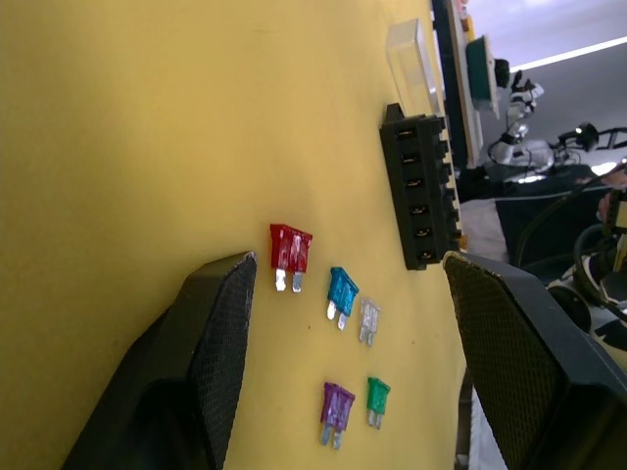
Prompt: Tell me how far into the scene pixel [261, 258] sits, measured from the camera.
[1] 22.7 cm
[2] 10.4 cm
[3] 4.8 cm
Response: [2]

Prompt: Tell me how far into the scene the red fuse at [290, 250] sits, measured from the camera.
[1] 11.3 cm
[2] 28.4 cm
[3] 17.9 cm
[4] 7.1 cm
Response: [1]

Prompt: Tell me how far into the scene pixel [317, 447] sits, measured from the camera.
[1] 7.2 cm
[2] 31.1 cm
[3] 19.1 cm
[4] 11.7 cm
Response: [4]

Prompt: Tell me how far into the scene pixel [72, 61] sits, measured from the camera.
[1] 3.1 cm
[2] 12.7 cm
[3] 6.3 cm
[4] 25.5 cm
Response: [3]

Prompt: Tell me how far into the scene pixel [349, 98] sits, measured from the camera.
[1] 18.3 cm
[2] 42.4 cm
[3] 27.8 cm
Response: [1]

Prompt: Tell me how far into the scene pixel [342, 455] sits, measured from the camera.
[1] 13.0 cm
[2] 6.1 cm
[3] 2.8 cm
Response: [1]

